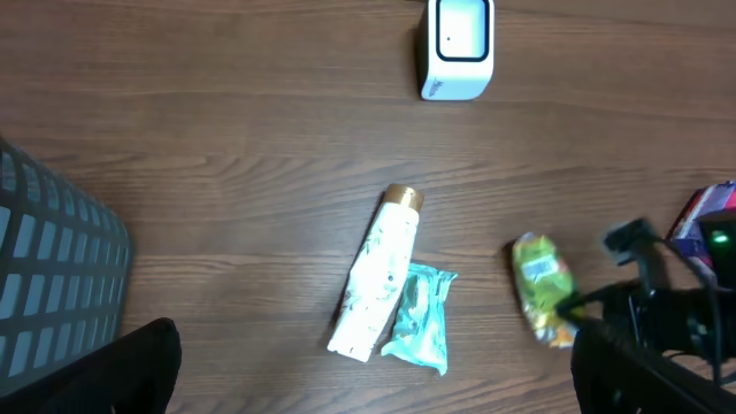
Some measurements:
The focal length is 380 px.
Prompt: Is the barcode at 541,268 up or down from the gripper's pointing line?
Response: down

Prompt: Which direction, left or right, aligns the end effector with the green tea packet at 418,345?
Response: right

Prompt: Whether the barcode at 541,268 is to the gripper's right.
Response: yep

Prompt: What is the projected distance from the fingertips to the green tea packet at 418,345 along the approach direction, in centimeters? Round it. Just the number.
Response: 24

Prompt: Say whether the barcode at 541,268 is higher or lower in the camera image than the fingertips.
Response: higher

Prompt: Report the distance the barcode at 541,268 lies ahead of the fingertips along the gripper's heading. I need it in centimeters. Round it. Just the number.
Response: 30

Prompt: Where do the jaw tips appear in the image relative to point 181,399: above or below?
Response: above

